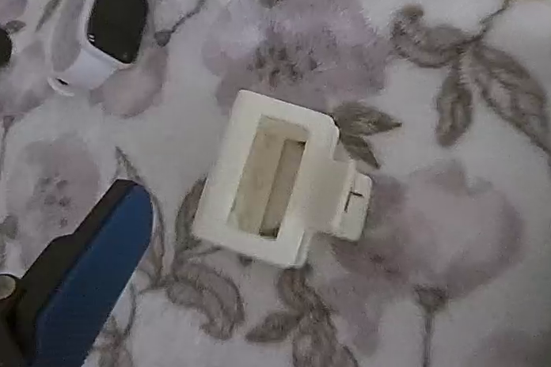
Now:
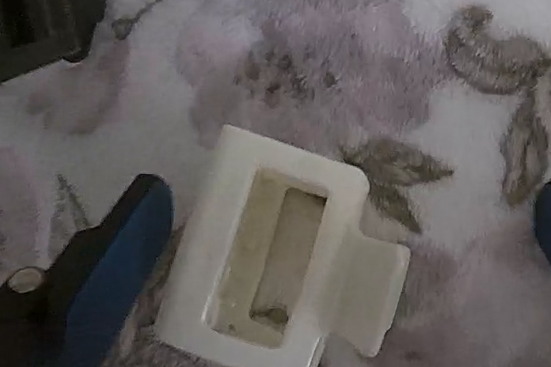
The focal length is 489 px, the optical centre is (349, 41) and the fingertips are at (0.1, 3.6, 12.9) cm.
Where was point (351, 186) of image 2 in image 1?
[325, 128]
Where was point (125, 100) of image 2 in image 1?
[167, 89]
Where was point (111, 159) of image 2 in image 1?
[157, 132]
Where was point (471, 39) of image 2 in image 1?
[410, 29]
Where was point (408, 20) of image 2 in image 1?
[365, 19]
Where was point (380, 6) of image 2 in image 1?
[345, 11]
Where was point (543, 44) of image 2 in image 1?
[461, 29]
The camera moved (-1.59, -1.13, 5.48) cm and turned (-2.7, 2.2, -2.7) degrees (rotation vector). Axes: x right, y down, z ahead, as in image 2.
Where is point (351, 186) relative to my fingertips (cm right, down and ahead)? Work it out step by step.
In image 1: (325, 128)
Lens distortion: small
With the camera's turn undone = (325, 128) rotated by (2.7, -2.2, 2.7) degrees = (303, 103)
Parallax in y = 103 - 186 = -83 px
Pixels from centre = 103 - 41 = 62 px
Depth = (focal length * move down - pixels from centre * move ahead) / parallax = (489 * (-1.13) - 62 * 5.48) / (-83) = (-552.57 - 339.76) / (-83) = -892.33 / (-83) = 10.8 cm
Right of the camera = (x - centre x) * depth / focal length = (351 - 349) * 10.8 / 489 = 0.0 cm
Down from the camera = (y - centre y) * depth / focal length = (186 - 41) * 10.8 / 489 = 3.2 cm
From the fingertips = (right, down, depth) - fingertips = (0.0, 3.2, 10.8) - (0.1, 3.6, 12.9) = (-0.1, -0.4, -2.1) cm
Would closing now pinch that exact spot? yes
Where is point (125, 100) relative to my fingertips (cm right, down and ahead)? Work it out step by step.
In image 1: (167, 89)
Lens distortion: large, but it mostly cancels out here
With the camera's turn undone = (167, 89) rotated by (2.7, -2.2, 2.7) degrees = (144, 57)
Parallax in y = 57 - 100 = -43 px
Pixels from centre = 57 - 41 = 16 px
Depth = (focal length * move down - pixels from centre * move ahead) / parallax = (489 * (-1.13) - 16 * 5.48) / (-43) = (-552.57 - 87.68) / (-43) = -640.25 / (-43) = 14.9 cm
Right of the camera ≈ -7.4 cm
Down from the camera ≈ 2.0 cm
From the fingertips = (right, down, depth) - fingertips = (-7.4, 2.0, 14.9) - (0.1, 3.6, 12.9) = (-7.5, -1.6, 2.0) cm
Would closing now pinch that exact spot? no
